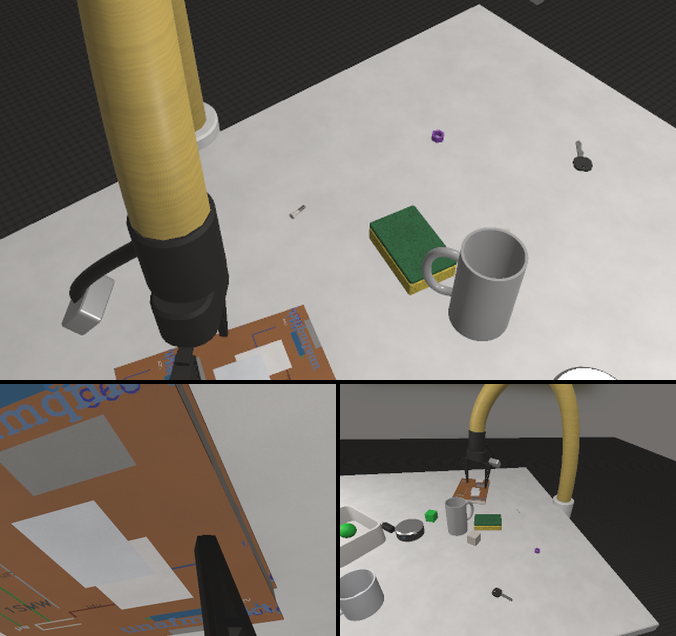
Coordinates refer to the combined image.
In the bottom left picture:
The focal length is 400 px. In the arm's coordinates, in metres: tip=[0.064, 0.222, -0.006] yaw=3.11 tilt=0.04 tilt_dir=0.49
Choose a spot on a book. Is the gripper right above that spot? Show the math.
Book: at (59, 471)
Going straight down, the gripper lands at: (57, 511)
Offset right in the image ≈ 0.003 m
Offset up in the image ≈ 0.019 m
Image right, in the arm's axes = (cos(yaw), sin(yaw)) = (cos(3.11), sin(3.11)) = (-1.000, 0.032)
Image up, in the arm's axes = (-sin(yaw), cos(yaw)) = (-0.032, -1.000)
Move = offset right × image right + offset up × image up = 0.003 × (-1.000, 0.032) + 0.019 × (-0.032, -1.000) = (-0.004, -0.019) m
Goal = tip + move = (0.064, 0.222) + (-0.004, -0.019) = (0.060, 0.203) m
Length of the move = √((-0.004)² + (-0.019)²) = 0.019 m
Lined up (within 0.02 m)? 0.019 < 0.02, so yes
